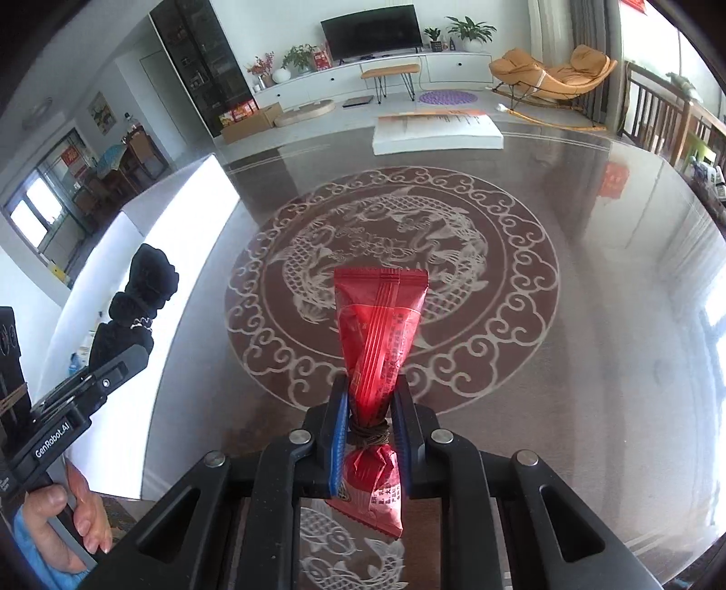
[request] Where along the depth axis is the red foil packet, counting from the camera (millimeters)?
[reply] 112 millimeters
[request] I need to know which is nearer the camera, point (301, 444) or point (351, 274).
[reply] Point (301, 444)
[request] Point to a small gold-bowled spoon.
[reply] Small gold-bowled spoon not visible
